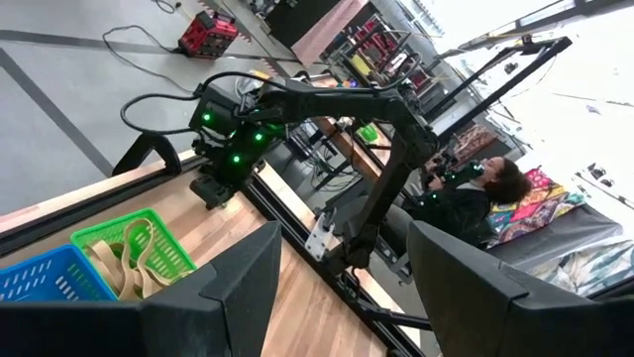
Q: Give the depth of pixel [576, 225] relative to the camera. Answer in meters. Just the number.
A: 3.04
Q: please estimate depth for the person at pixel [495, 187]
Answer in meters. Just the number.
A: 1.99
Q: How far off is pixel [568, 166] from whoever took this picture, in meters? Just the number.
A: 4.44
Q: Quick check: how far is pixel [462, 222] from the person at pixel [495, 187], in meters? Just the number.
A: 0.32
